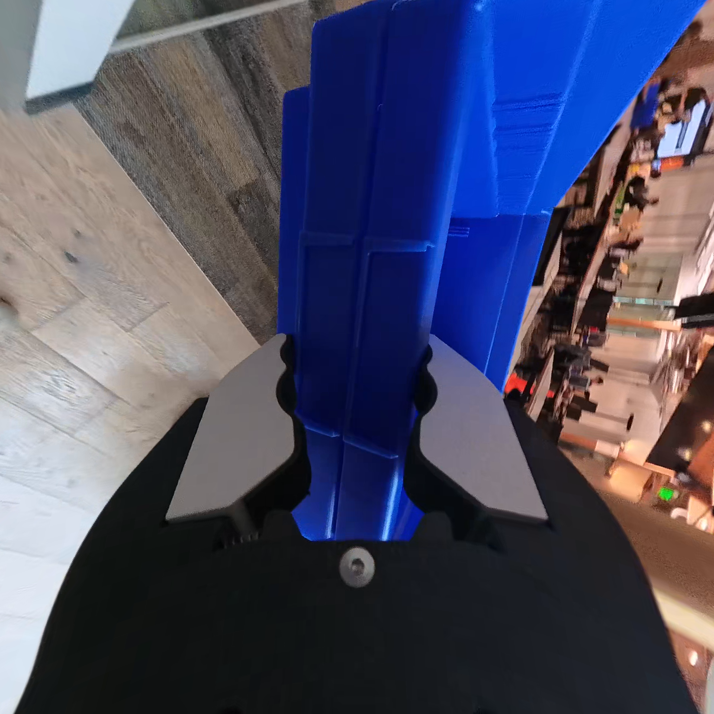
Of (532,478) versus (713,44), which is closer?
(532,478)

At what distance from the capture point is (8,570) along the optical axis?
928 mm

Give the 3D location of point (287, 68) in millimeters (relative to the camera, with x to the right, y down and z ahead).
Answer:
(-289, -1195, 1241)

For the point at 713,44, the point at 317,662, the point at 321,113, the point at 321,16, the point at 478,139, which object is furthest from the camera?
the point at 713,44

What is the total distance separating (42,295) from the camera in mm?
846

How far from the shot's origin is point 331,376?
120 millimetres

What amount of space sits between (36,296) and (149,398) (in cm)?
43.9

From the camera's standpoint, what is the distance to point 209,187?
111.5 centimetres

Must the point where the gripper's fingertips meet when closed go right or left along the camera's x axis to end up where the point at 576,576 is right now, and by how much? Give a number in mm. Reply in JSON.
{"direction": "right", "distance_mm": 38}

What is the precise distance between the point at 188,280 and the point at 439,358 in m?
1.244

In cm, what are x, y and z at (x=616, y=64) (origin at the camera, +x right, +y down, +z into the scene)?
(8.2, -9.3, 9.5)

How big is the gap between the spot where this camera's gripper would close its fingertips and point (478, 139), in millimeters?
125

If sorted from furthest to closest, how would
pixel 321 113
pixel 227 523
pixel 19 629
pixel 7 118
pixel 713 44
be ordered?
pixel 713 44, pixel 19 629, pixel 7 118, pixel 321 113, pixel 227 523

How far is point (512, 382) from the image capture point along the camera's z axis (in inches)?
185.04

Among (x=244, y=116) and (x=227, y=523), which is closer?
(x=227, y=523)

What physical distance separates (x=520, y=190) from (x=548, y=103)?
13.2 cm

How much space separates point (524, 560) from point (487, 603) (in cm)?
1.3

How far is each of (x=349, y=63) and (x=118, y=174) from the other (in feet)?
3.925

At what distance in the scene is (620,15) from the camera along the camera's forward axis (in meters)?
0.077

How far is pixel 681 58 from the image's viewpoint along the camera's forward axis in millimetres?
3014

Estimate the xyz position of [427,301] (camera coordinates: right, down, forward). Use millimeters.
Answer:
(23, -18, 99)

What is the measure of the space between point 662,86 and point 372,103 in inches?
291.73

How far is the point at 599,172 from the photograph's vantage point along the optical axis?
3167 millimetres

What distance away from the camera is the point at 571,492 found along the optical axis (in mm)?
65

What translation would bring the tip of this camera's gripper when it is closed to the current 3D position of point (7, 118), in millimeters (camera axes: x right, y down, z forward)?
(-861, -579, 594)

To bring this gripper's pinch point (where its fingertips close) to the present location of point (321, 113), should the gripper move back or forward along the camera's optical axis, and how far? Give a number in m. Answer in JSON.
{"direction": "back", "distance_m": 0.049}

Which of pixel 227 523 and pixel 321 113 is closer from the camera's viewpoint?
pixel 227 523
